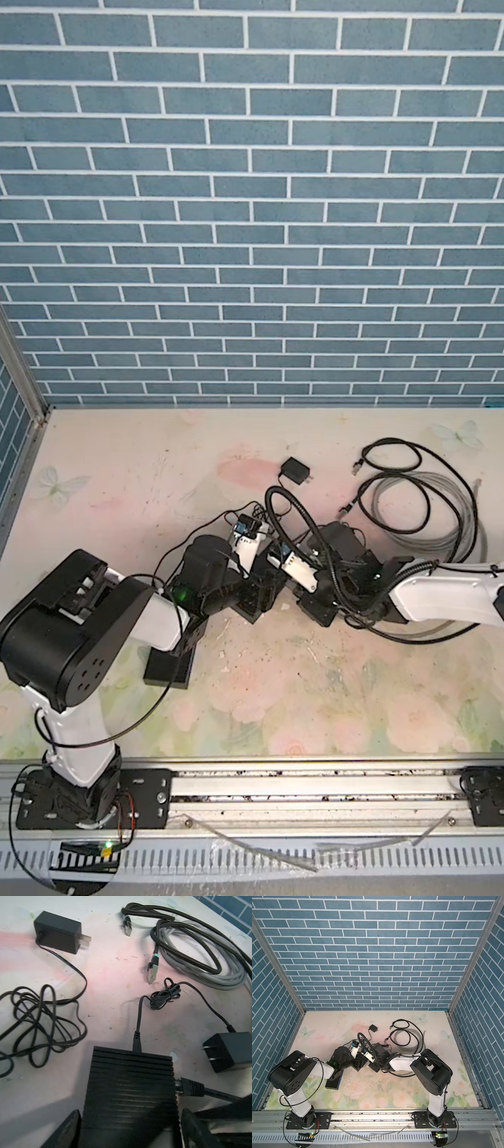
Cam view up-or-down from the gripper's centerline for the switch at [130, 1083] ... up
